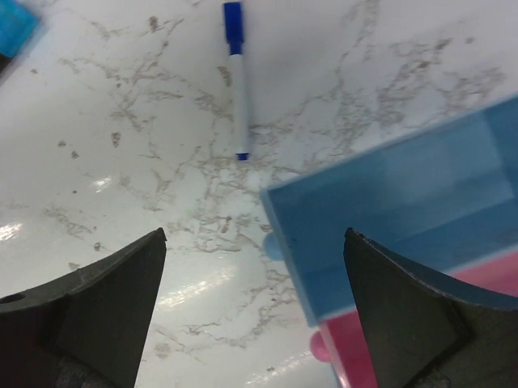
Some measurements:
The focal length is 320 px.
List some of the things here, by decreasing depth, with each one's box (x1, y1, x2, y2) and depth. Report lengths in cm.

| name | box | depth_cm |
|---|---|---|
| blue plastic bin | [261, 97, 518, 326] | 22.6 |
| white blue marker | [223, 2, 250, 161] | 20.8 |

